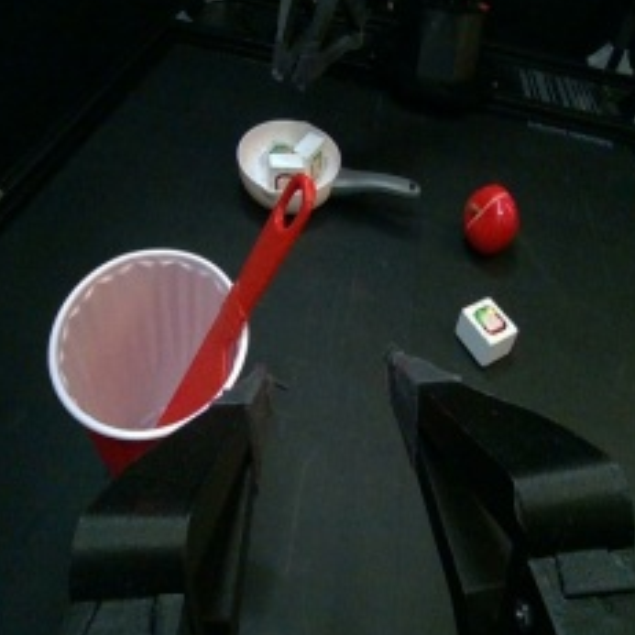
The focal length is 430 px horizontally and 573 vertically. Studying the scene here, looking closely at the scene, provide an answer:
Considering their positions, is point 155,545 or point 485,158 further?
point 485,158

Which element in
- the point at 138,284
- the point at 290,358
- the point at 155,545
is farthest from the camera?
the point at 290,358

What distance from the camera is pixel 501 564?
8.5 centimetres

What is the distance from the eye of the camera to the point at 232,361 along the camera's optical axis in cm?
21.2

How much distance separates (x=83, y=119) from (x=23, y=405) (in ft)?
0.997

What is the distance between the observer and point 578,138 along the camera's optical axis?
2.023 feet

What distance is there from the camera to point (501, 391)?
0.364 meters

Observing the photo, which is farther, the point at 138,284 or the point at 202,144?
the point at 202,144

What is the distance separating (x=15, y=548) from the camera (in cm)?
26.8

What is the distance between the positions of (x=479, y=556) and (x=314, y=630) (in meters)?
0.201

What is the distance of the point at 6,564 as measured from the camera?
10.33 inches

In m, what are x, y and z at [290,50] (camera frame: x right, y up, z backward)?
(-0.027, 0.200, -0.426)

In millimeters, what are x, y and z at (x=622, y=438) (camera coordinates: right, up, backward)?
(249, -74, -345)

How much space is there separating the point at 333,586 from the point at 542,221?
40.2cm

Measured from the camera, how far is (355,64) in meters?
0.658

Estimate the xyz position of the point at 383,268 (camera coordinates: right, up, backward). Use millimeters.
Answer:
(67, 38, -435)

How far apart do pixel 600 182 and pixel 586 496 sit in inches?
24.04

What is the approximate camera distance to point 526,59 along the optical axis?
2.407 feet

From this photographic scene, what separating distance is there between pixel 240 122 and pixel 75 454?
14.81 inches

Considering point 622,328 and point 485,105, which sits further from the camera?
point 485,105

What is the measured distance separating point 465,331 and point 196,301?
240 mm

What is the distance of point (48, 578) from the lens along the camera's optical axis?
26.0 centimetres

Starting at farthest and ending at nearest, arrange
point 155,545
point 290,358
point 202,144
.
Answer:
point 202,144 → point 290,358 → point 155,545
